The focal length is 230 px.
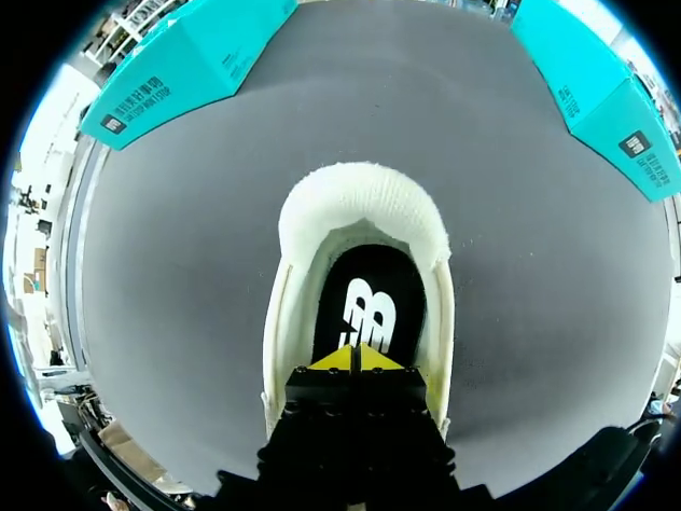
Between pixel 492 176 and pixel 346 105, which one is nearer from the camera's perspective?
pixel 492 176

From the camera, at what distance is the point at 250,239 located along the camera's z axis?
7.03 inches

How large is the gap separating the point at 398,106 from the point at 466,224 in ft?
0.405

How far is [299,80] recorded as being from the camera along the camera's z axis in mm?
191

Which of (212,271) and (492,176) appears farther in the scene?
(212,271)

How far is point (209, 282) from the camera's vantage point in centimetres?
18.2

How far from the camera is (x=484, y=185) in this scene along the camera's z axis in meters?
0.153

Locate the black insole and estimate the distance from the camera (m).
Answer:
(367, 293), 0.115 m

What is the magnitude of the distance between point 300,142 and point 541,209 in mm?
227

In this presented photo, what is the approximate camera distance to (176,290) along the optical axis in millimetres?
190

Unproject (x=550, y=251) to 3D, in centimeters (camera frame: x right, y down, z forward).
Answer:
(18.6, -0.5, 13.8)

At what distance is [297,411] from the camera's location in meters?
0.065

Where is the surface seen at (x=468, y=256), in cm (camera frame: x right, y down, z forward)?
(9.5, 0.0, 15.1)

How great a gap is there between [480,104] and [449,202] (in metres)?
0.127

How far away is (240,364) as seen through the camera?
17.1 centimetres

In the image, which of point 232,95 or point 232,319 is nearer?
point 232,319

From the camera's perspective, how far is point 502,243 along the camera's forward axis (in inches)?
5.78

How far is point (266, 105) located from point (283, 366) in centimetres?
23.8
